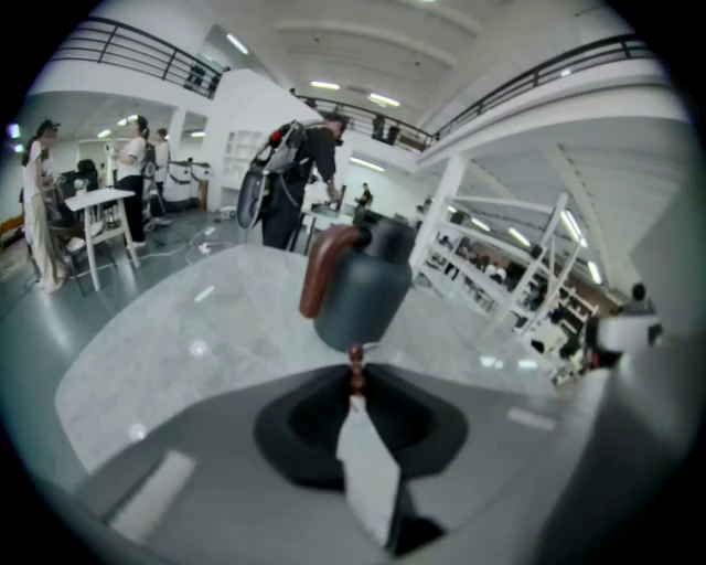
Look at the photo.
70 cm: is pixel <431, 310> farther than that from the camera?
no
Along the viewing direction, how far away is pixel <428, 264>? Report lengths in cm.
about 322.6 cm
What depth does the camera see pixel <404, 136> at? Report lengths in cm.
about 378.1 cm
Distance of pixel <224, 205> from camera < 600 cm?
yes
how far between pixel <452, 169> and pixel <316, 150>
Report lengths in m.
about 2.413 m
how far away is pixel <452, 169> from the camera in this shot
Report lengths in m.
about 2.119 m
